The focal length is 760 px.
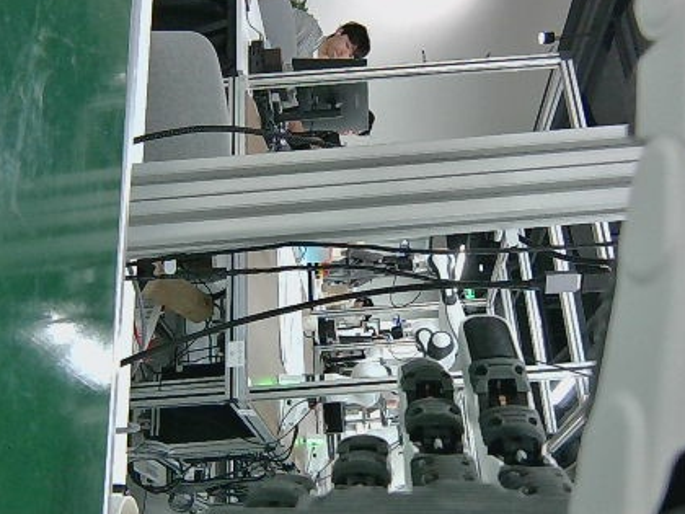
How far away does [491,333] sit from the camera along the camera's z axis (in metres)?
0.249

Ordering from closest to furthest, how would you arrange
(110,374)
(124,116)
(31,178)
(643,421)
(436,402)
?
(643,421), (436,402), (31,178), (110,374), (124,116)

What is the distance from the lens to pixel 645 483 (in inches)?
2.66

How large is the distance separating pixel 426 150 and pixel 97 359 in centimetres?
27.2

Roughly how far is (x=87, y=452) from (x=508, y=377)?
0.179m

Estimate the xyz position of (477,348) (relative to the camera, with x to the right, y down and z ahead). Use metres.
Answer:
(0.044, 0.030, 0.246)

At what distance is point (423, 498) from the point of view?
92mm

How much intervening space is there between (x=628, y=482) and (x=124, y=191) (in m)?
0.361

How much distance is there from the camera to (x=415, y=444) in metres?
0.215

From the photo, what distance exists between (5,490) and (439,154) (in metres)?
0.353

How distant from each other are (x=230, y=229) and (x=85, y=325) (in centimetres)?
18.5

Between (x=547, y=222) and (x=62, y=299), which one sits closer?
(x=62, y=299)

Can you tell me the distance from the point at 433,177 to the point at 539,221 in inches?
2.99

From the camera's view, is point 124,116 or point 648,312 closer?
point 648,312

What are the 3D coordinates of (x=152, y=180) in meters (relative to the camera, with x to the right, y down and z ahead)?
(-0.127, -0.051, 0.512)

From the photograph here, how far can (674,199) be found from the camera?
0.068m

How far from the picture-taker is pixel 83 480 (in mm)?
303

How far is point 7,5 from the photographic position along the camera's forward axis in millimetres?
270

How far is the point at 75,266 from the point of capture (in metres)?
0.315

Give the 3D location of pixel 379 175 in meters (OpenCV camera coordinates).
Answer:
(0.024, -0.054, 0.504)

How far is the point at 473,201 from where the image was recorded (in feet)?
1.625

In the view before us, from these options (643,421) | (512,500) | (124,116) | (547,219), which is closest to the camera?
(643,421)
